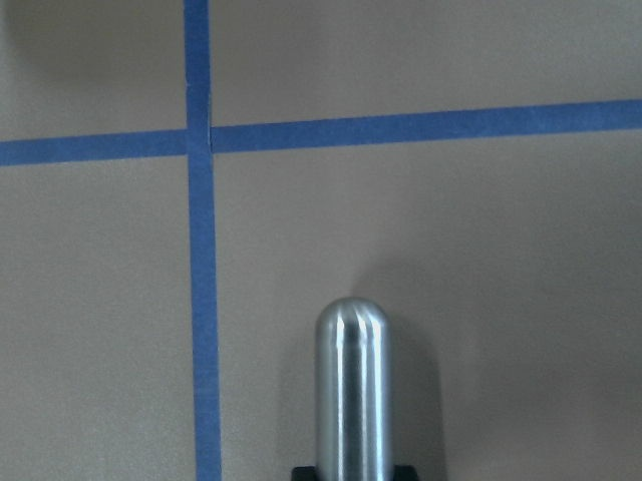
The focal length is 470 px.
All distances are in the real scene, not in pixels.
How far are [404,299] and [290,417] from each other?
60 mm

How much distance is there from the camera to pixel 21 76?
0.605ft

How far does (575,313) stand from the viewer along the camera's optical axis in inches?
6.12

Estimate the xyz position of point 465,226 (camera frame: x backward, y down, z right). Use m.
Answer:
(-0.160, -0.006, 0.050)

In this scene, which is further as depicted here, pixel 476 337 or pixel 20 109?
pixel 20 109

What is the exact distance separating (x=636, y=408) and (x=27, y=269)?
8.92 inches

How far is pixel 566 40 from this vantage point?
0.156 metres

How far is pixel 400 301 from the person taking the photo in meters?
0.163

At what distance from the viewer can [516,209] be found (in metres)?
0.158

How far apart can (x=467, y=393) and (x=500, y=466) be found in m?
0.027

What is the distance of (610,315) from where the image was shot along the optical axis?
154 mm

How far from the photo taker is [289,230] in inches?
6.65

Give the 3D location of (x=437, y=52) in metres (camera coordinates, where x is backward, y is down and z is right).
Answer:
(-0.162, -0.066, 0.040)

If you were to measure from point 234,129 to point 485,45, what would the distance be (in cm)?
9.3

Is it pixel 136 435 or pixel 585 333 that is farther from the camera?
pixel 136 435

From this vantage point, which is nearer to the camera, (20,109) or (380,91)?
(380,91)

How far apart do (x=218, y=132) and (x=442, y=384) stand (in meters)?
0.121

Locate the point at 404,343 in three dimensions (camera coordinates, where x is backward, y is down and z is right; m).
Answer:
(-0.163, 0.035, 0.029)

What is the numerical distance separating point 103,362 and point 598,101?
0.658 ft

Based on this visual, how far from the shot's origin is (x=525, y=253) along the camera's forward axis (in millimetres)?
158

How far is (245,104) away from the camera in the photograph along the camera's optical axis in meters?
0.171
